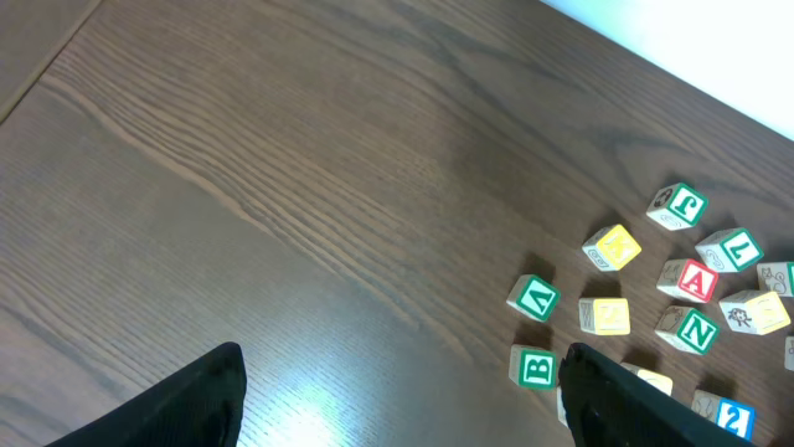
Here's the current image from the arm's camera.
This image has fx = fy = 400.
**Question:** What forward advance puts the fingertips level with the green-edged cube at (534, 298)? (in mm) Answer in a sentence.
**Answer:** The forward offset of the green-edged cube at (534, 298) from the gripper's fingertips along the gripper's pointing direction is 211 millimetres.

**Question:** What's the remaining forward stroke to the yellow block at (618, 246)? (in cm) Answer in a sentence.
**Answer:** To be level with the yellow block at (618, 246), the gripper must still advance 23.7 centimetres.

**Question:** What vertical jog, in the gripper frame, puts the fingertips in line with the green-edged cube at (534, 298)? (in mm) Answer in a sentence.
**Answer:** The TCP, moving up or down in the tool frame to center on the green-edged cube at (534, 298), needs to go 137 millimetres down.

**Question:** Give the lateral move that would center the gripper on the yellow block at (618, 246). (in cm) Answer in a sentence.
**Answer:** The lateral offset of the yellow block at (618, 246) from the gripper fingertips is 19.2 centimetres to the right.

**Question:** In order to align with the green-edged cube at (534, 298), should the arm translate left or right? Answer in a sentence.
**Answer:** The green-edged cube at (534, 298) is positioned to the gripper's right.

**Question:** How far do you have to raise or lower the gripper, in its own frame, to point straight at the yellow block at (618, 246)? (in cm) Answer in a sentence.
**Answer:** The gripper's vertical error to the yellow block at (618, 246), expressed in its own frame, is 10.0 centimetres down.

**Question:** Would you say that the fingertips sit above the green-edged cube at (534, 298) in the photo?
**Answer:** No.

